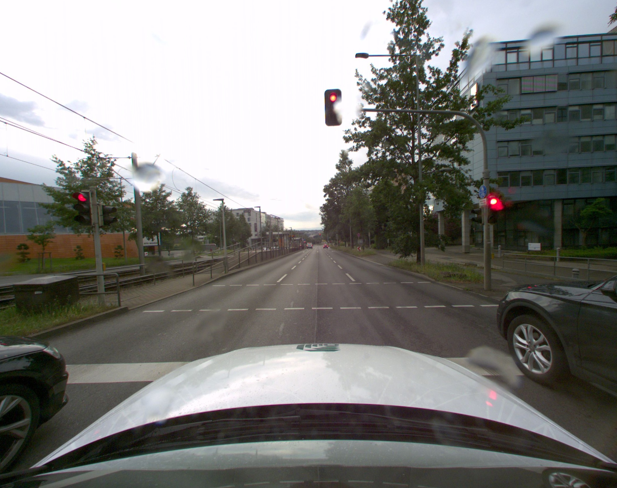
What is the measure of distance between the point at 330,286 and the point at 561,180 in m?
34.0

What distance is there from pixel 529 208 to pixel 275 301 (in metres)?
41.2

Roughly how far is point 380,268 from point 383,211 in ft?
112

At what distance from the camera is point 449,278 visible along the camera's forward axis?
418 inches

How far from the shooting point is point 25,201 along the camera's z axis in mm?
37965

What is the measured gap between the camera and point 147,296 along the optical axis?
852cm

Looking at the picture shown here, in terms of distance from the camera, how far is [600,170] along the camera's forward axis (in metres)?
27.8

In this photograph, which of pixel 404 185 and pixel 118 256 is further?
pixel 118 256

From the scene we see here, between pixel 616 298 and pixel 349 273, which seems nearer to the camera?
pixel 616 298

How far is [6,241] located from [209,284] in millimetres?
43988

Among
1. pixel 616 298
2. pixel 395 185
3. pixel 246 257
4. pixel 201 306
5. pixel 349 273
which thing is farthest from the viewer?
pixel 246 257

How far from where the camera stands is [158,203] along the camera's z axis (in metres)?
42.0

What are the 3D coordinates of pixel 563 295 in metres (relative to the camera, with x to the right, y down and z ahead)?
(2.47, 0.50, 2.45)

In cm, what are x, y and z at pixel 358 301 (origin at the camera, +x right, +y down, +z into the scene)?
(137, 154, 699)

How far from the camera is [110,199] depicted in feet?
109

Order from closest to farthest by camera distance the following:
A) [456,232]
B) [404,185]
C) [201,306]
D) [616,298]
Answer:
[616,298], [201,306], [404,185], [456,232]

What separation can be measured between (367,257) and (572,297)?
28097 mm

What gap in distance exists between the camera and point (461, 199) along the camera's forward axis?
12.7 m

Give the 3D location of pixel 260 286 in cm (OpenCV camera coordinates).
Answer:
(-186, 163, 1011)

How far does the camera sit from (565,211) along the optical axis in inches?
1132

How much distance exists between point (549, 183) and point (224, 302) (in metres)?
36.9

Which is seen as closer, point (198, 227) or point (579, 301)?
point (579, 301)

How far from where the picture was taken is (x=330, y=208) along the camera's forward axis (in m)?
44.4
